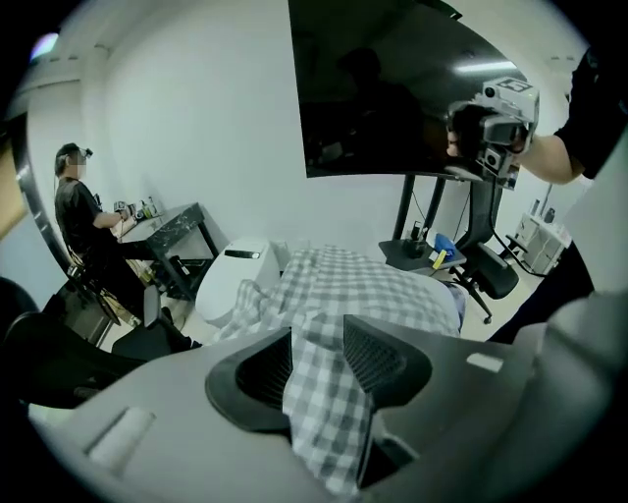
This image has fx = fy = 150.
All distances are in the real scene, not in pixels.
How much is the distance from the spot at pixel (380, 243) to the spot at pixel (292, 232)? 60.4 cm.
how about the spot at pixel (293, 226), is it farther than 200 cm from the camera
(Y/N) N.
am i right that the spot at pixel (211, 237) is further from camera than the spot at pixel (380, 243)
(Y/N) Y.
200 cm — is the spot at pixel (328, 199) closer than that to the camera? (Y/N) Y.
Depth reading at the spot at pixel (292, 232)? 106.7 cm.
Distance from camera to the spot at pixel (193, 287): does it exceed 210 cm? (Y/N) N.
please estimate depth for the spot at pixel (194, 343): 76.2 cm.
